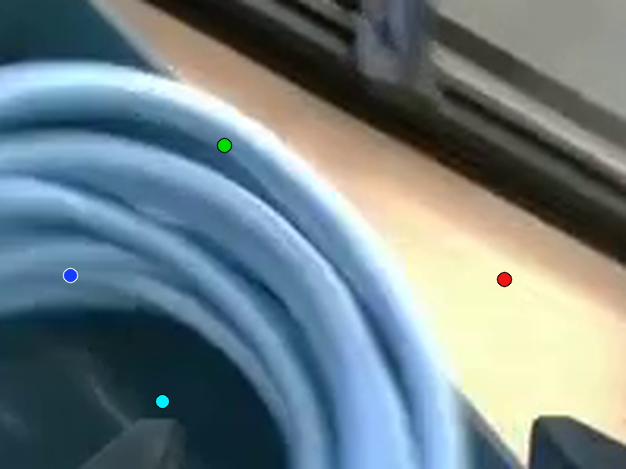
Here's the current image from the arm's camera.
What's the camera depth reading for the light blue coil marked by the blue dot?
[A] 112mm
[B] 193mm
[B]
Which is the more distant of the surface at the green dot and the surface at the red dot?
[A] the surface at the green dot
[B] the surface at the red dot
[B]
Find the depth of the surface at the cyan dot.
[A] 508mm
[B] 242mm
[B]
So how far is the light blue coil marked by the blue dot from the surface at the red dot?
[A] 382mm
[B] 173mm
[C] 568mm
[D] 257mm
[B]
